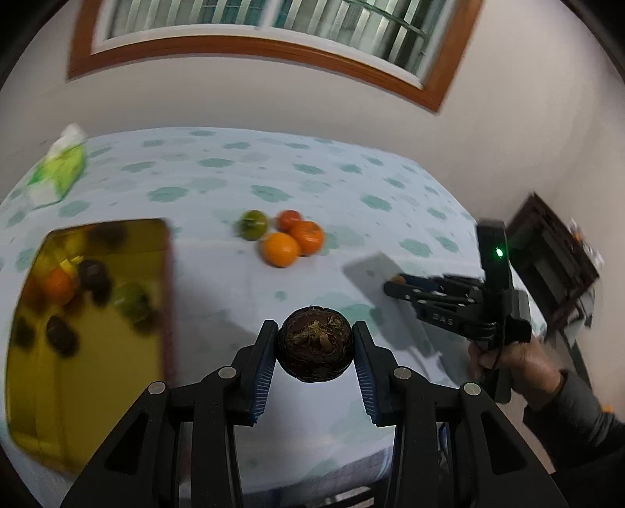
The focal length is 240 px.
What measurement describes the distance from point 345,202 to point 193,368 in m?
0.35

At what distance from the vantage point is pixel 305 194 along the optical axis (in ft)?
1.30

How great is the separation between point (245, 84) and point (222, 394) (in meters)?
0.86

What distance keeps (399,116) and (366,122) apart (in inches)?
6.06

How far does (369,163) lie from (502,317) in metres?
0.55

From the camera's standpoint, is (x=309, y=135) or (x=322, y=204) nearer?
(x=322, y=204)

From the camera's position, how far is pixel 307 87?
66.2 cm

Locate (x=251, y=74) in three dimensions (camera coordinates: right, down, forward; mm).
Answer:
(-204, -621, 583)

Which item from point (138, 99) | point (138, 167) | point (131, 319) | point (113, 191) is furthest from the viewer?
point (138, 99)

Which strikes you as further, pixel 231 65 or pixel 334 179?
pixel 231 65

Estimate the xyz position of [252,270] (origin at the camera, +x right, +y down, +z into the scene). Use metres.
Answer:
(-0.068, 0.007, 0.259)

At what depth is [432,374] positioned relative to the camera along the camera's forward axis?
227 millimetres

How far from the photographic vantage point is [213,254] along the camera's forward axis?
259 millimetres

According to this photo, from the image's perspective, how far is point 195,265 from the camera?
0.24 metres

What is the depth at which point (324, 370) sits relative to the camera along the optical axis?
0.326ft

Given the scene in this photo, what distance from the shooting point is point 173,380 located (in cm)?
14.9

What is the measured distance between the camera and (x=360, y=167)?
56.2 centimetres
